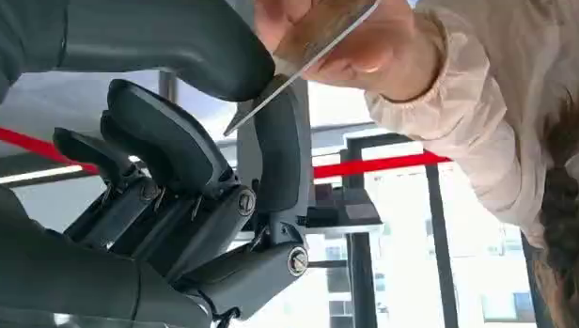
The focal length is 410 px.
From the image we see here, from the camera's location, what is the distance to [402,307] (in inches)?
127.68

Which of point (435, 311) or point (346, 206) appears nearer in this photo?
point (346, 206)

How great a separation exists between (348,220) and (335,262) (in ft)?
8.712

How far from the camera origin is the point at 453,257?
3190 millimetres

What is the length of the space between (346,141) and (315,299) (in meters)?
1.390

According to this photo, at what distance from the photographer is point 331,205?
1.059m

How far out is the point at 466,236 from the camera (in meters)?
3.192

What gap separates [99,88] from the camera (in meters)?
2.509

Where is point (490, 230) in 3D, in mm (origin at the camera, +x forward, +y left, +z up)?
(3148, -1514, -507)

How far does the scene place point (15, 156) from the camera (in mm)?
3709

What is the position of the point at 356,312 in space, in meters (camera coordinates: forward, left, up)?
(3.316, -0.542, -1.211)

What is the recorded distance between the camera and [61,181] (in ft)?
11.893

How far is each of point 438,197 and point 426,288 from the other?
718mm

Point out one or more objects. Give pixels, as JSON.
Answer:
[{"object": "card", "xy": [319, 33]}]

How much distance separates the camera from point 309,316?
11.510 feet

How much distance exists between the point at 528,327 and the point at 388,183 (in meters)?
1.430

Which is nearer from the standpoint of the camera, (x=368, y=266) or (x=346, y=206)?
(x=346, y=206)
